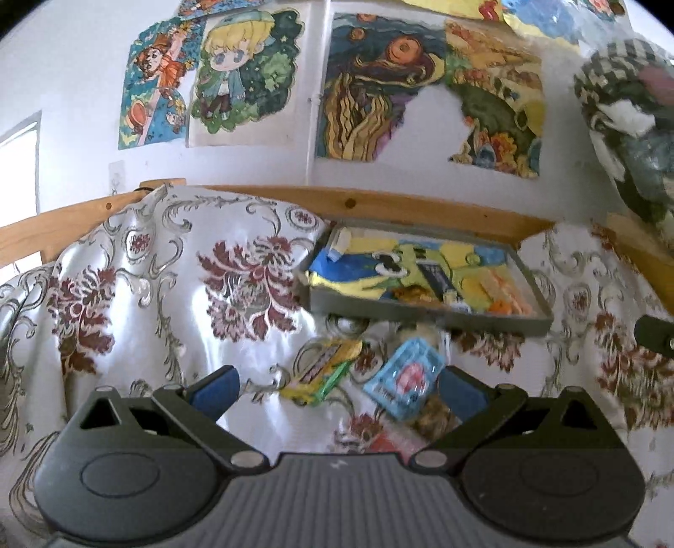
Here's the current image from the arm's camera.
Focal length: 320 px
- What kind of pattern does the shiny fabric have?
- It has maroon flowers and curling scrolls on a silvery-white background.
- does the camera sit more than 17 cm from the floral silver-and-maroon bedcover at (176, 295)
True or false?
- true
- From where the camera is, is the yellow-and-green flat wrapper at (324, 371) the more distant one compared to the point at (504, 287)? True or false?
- false
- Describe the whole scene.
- A black gripper with two blue-padded fingers points at a shiny floral cloth with several colourful packets lying on it. Behind them is a shallow grey tray with a yellow and blue picture inside and a few items on it. A wooden rail runs along the back, and bright pictures hang on the white wall above.
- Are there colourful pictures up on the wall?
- Yes, there are several.
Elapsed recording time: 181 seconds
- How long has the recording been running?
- The recording has been running for 181 seconds.
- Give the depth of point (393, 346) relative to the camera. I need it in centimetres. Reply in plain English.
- The depth is 36.4 cm.
